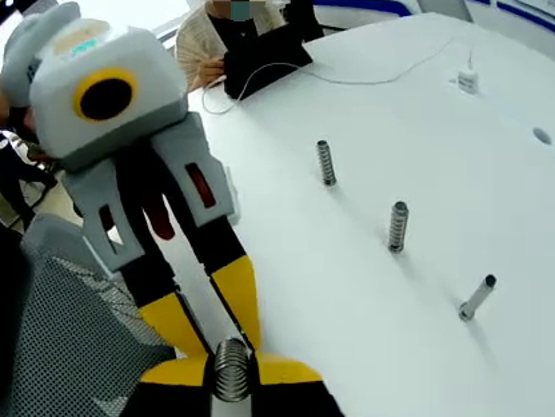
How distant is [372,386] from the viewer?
0.179 m

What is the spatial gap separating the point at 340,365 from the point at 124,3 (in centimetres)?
415.7

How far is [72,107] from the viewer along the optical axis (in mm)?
84

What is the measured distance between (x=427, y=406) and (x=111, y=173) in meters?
0.270

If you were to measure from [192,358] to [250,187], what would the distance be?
0.952 feet

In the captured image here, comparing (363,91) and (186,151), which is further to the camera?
(363,91)

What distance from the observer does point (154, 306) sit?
4.59 inches

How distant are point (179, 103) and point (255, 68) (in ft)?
1.678

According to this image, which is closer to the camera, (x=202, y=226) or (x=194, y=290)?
(x=202, y=226)

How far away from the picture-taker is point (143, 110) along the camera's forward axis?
0.112 meters

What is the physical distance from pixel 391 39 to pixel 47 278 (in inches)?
35.27

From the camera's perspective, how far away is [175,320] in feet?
0.388

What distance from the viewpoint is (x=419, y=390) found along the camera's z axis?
0.541 ft

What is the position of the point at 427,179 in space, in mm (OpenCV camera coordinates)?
(181, -36, 302)

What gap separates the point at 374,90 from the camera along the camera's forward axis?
18.28 inches

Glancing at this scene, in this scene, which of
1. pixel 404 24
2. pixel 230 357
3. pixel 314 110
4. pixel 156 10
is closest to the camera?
pixel 230 357

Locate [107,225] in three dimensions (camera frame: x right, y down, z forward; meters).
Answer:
(-0.084, 0.008, 0.122)

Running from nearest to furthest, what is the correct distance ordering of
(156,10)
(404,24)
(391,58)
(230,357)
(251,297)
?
(230,357) < (251,297) < (391,58) < (404,24) < (156,10)

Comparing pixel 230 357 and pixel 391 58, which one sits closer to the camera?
pixel 230 357

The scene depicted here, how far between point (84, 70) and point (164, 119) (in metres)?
0.056

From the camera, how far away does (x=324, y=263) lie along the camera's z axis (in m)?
0.268

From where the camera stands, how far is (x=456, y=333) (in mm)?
186

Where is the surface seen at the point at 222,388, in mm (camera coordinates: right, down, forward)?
(-18, 67, 88)
